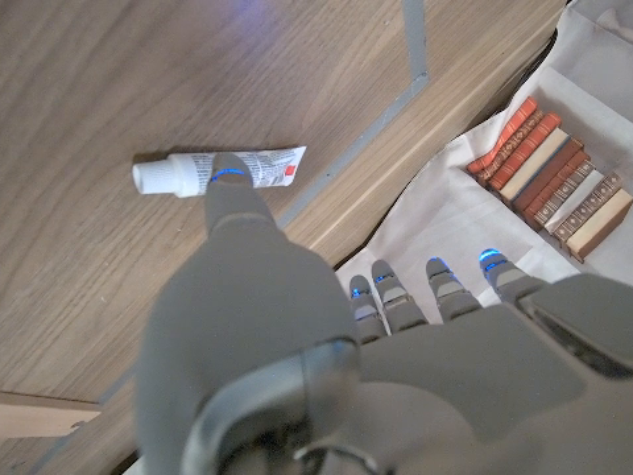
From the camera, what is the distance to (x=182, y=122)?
183mm

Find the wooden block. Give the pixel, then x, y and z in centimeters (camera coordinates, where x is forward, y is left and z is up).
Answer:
(9,412), at (26.7, 26.0, -13.8)

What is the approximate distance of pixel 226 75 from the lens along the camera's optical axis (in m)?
0.178

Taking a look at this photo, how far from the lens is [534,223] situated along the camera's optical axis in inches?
15.18

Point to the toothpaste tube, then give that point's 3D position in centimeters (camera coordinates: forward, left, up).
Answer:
(190, 176), at (19.0, 7.7, 3.4)

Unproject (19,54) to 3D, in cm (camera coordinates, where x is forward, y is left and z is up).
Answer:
(12.8, 11.5, 6.5)

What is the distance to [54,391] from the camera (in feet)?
0.988

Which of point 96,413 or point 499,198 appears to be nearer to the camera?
point 96,413

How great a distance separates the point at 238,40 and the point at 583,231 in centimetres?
46.7

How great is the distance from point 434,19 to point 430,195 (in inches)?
9.29

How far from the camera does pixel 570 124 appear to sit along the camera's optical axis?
1.334ft

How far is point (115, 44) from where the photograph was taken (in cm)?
14.2

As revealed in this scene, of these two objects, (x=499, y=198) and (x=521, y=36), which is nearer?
(x=521, y=36)

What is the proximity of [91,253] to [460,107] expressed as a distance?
16.41 inches

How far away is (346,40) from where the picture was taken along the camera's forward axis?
206 millimetres

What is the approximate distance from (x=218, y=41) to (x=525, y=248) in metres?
0.402

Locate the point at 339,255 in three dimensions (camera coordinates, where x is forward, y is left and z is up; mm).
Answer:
(501, -42, -29)

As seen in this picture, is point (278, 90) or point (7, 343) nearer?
point (278, 90)

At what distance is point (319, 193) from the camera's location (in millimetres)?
325
